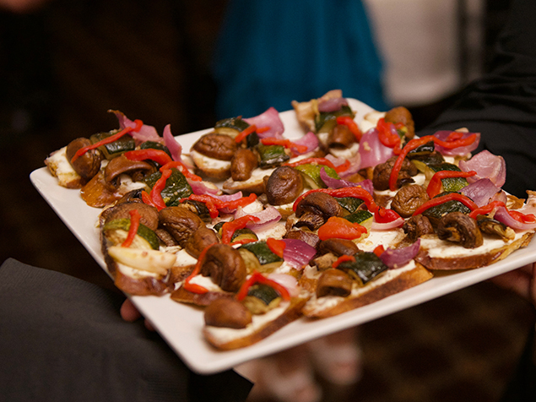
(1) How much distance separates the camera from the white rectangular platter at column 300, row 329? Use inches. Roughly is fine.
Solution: ~22 in
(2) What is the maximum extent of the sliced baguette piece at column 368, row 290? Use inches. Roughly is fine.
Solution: ~4 in
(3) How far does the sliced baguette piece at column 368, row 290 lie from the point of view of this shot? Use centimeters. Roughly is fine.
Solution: ~60 cm
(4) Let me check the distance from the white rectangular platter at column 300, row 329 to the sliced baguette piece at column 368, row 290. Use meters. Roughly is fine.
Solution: ~0.06 m
